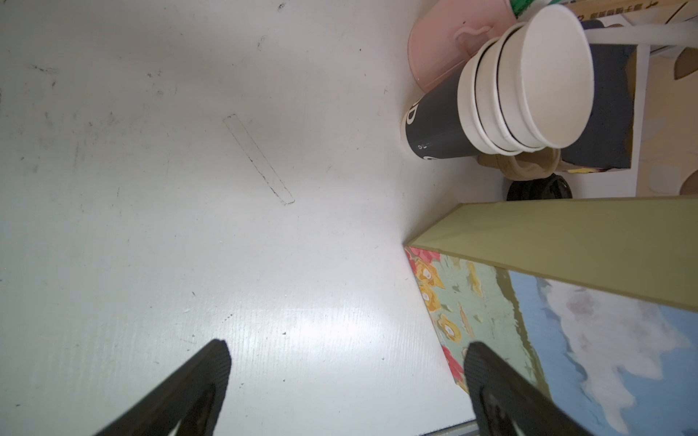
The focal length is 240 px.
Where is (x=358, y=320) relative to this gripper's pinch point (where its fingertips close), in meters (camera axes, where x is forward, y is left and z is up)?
(0.175, -0.013, -0.057)

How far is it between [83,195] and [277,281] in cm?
15.5

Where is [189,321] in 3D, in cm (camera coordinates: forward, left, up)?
(20.6, 13.3, -8.2)

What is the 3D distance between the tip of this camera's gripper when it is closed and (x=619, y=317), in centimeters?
14.3

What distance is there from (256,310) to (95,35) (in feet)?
0.764

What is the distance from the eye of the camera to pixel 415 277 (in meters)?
0.294

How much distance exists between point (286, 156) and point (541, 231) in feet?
0.740

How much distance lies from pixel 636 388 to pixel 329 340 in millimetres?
218

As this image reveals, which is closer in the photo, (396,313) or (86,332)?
(86,332)

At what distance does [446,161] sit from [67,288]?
0.375m

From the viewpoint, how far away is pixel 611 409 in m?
0.141

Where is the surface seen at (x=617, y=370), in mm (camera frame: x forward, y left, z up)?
(131, -146, -77)

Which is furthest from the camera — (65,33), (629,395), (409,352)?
(409,352)

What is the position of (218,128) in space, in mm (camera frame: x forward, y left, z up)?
(209, 111, 72)

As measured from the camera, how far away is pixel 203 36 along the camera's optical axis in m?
0.203

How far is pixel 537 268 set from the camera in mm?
161

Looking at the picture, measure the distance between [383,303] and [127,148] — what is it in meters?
0.271

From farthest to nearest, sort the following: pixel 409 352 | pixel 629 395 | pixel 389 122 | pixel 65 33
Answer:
pixel 409 352 > pixel 389 122 > pixel 65 33 > pixel 629 395

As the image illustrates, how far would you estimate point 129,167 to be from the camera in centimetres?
18.7

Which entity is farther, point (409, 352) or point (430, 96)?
point (409, 352)

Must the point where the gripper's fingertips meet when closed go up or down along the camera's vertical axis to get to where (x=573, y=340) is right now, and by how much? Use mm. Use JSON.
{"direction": "down", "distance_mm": 19}

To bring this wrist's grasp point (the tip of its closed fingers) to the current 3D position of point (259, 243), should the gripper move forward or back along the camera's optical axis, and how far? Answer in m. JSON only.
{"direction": "forward", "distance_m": 0.130}

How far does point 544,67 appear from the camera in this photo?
169mm

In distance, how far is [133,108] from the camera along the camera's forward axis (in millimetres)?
186

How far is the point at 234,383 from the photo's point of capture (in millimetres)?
221

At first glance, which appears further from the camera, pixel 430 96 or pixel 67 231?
pixel 430 96

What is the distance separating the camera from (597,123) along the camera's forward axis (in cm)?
35.9
